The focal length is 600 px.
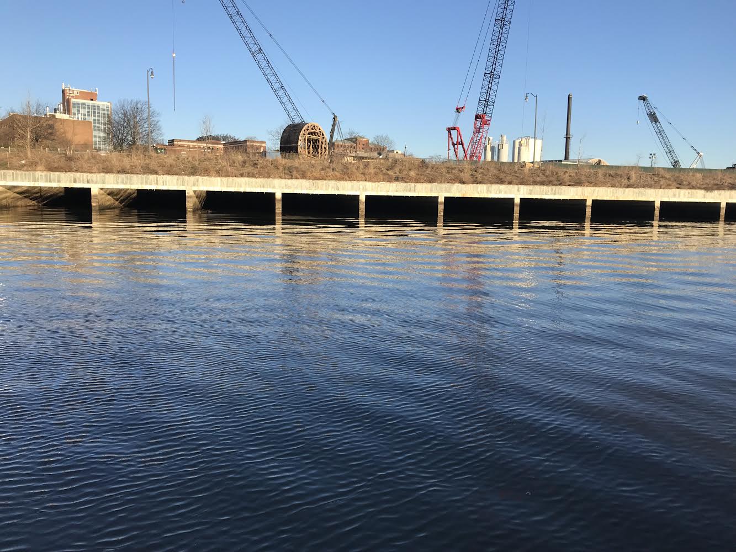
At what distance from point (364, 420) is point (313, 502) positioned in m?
1.92

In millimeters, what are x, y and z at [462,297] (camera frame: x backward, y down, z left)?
(-15758, 574, -2498)

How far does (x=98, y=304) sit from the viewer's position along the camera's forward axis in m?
13.5

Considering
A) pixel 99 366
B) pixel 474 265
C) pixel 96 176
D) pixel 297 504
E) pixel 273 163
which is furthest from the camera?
pixel 273 163

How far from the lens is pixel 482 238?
34.0m

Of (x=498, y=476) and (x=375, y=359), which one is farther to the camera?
(x=375, y=359)

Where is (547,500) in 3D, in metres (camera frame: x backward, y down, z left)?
(-5.70, 2.14, -1.71)

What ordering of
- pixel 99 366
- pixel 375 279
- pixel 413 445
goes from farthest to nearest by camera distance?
pixel 375 279 → pixel 99 366 → pixel 413 445

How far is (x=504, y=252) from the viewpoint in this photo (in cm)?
2694

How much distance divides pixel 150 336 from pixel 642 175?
7540 cm

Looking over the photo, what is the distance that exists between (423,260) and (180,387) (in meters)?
15.9

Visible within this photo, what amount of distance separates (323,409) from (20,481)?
3.40 metres

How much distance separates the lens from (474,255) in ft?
83.1

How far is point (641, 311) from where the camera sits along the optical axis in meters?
14.5

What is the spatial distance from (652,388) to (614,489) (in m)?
3.40

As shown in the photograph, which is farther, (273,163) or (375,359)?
(273,163)

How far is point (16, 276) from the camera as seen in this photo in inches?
672

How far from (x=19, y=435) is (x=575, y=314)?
1132 cm

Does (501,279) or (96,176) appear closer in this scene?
(501,279)

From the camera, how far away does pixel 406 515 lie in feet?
17.7

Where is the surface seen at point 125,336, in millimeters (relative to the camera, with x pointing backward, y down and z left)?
(-10914, 1101, 4426)

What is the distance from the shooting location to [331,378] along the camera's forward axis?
8930 millimetres

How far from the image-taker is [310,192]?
43125mm
